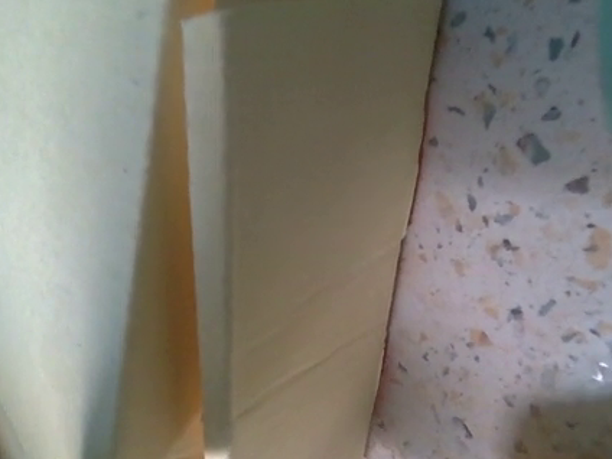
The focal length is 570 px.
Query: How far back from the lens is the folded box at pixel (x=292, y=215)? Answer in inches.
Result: 2.9 in.
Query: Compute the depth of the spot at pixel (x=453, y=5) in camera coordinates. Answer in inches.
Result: 3.3 in.
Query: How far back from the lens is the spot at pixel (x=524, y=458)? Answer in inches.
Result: 3.7 in.
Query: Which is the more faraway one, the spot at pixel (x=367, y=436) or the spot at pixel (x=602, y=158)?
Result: The spot at pixel (x=367, y=436).
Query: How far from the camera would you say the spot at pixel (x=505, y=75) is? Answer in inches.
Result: 3.1 in.
